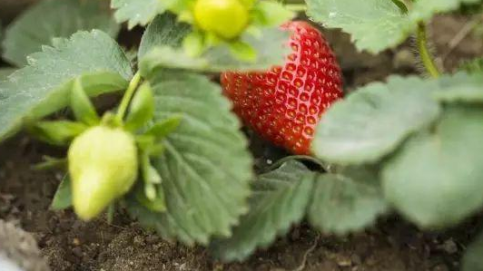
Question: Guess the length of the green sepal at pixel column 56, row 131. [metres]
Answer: 0.015

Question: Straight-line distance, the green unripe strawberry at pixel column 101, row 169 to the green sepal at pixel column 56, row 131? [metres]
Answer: 0.020

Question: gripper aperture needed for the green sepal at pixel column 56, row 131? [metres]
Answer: 0.006

